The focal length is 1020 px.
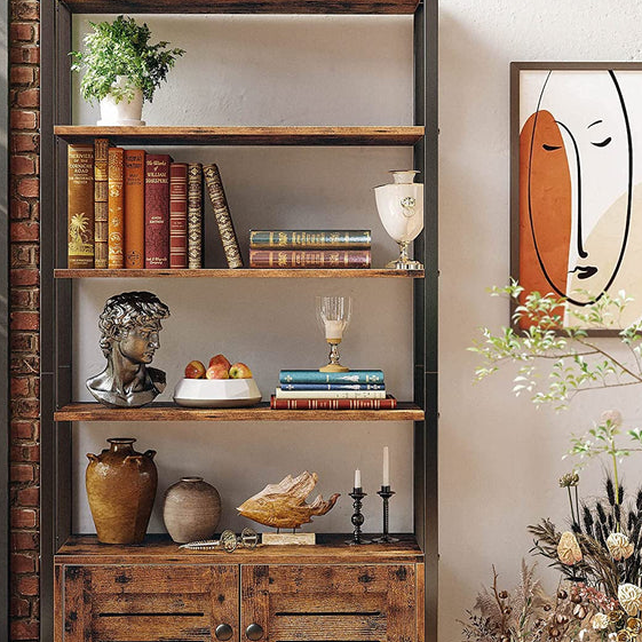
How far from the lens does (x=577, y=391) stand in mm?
3045

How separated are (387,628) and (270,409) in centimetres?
65

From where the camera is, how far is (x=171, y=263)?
2744 millimetres

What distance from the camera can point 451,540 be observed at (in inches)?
119

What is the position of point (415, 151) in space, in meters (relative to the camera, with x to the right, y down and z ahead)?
(0.28, -0.49, 2.99)

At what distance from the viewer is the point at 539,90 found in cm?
302

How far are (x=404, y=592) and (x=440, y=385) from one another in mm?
666

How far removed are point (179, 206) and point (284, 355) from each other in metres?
0.56

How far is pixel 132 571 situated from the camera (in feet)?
8.60

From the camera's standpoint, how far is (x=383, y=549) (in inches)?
107

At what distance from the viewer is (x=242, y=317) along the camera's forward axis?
3.02m

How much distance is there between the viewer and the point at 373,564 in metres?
2.64

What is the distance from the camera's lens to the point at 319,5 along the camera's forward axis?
114 inches

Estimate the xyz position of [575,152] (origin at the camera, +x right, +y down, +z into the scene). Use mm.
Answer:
(744, -492, 3020)

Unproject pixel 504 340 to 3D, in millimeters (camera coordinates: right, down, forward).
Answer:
(453, 49, 2529)

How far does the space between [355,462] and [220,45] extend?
1.29 metres

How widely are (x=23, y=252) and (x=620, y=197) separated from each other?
1745mm

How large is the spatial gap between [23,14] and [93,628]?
1720 mm
